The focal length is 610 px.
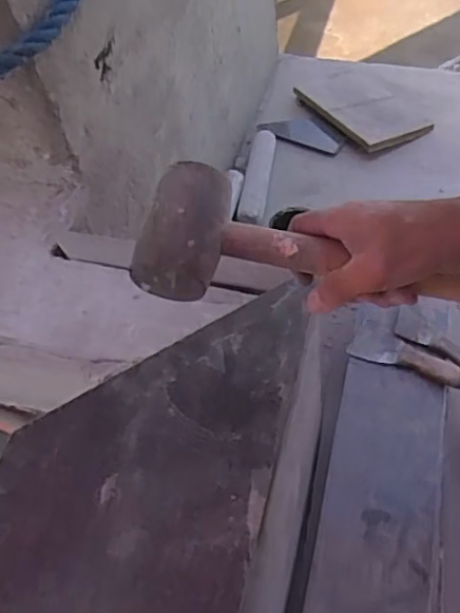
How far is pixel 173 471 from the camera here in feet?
1.700

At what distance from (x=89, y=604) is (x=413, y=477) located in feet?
1.653

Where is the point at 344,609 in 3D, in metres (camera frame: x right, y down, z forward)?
(0.137, 0.348, 0.747)

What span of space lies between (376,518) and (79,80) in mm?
651

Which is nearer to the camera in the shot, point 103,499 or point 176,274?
point 176,274

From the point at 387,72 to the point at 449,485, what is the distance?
1085 millimetres

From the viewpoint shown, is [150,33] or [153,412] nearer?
[153,412]

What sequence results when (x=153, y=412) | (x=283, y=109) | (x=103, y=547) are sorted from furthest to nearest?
(x=283, y=109) > (x=153, y=412) > (x=103, y=547)

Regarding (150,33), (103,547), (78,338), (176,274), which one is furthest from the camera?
(150,33)

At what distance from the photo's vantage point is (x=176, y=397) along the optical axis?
55.6 centimetres

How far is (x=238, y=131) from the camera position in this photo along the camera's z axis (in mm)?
1338

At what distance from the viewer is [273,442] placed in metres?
0.521

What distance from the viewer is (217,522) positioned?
0.488 metres

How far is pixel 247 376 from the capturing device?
55.9cm

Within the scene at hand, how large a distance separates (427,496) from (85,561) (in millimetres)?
506

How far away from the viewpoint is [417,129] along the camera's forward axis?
4.356 feet

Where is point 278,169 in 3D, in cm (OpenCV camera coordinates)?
(10.8, -30.7, 132.9)

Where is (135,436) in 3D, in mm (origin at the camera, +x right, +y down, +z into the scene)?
(-75, 105, 543)

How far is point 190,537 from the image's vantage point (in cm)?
48.4

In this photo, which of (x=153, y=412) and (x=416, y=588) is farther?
(x=416, y=588)

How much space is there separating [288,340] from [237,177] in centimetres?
80.6

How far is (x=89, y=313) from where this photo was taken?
0.654 metres

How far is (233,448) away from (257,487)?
0.129 ft
